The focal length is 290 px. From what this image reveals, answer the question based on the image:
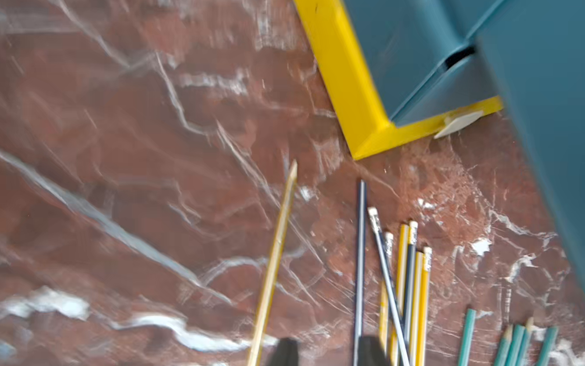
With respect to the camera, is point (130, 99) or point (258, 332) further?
point (130, 99)

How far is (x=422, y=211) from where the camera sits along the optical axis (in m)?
0.262

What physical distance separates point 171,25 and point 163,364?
0.841ft

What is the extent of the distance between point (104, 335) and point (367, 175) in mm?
226

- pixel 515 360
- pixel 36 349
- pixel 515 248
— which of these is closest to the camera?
pixel 36 349

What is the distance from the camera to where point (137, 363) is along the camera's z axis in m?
0.214

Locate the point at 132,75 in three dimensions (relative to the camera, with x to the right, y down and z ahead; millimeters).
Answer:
(-130, -83, 263)

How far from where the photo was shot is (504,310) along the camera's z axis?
248 mm

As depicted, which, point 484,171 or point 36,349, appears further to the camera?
point 484,171

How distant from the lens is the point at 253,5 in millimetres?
293

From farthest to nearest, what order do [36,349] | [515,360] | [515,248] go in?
[515,248]
[515,360]
[36,349]

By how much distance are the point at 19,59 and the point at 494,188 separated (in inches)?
16.71

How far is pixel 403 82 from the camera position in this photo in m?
0.156

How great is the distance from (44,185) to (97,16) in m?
0.139

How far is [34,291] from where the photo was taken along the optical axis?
219 millimetres

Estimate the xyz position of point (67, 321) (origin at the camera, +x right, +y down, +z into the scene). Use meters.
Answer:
(-0.149, 0.087, 0.217)

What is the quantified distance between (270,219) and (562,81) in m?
0.200

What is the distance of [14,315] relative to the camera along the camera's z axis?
215mm

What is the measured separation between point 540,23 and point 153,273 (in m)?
0.254

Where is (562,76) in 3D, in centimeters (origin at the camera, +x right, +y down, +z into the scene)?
(8.7, -3.2, 8.5)

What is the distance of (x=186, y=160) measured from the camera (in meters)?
0.251

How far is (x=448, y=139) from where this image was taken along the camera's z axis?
0.928 ft

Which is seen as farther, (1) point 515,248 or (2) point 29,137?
(1) point 515,248
